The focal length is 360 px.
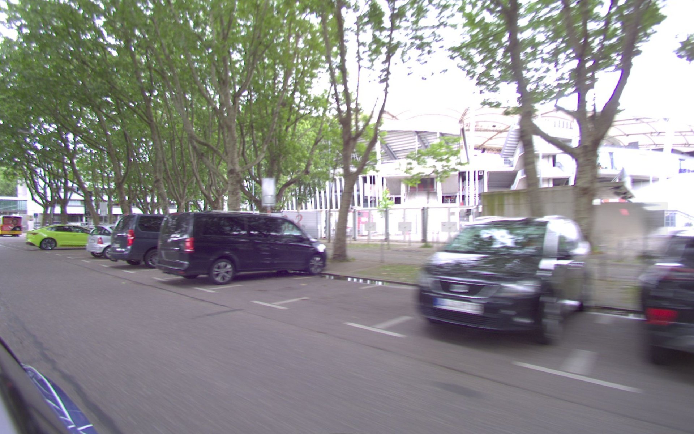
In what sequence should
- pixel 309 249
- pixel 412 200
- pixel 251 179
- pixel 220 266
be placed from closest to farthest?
pixel 220 266
pixel 309 249
pixel 251 179
pixel 412 200

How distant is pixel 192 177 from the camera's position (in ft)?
126

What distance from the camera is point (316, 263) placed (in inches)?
468

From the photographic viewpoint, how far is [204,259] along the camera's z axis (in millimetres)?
8955

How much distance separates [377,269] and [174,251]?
6561 mm

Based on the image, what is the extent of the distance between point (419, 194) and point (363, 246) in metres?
57.4

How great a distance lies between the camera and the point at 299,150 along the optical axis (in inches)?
992

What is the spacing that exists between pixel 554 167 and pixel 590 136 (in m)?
68.5

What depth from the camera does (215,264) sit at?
9.12 metres

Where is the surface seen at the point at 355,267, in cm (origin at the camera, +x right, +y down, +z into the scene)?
(50, 179, 1293)

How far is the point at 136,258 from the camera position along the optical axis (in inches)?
487

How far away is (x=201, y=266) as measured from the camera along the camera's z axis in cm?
884

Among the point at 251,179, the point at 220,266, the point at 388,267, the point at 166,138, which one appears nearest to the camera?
the point at 220,266

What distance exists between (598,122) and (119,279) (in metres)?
19.0

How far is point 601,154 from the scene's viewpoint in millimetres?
14322

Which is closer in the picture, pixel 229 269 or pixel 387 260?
pixel 229 269

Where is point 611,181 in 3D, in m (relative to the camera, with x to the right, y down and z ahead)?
(13.81, -1.70, 18.48)

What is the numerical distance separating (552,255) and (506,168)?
253 feet

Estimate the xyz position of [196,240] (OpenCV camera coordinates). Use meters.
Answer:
(-3.55, 0.58, 8.85)

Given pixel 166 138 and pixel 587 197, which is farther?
pixel 166 138

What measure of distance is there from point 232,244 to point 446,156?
12.2 m

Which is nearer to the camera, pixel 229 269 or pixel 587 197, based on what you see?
pixel 229 269

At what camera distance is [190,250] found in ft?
28.7
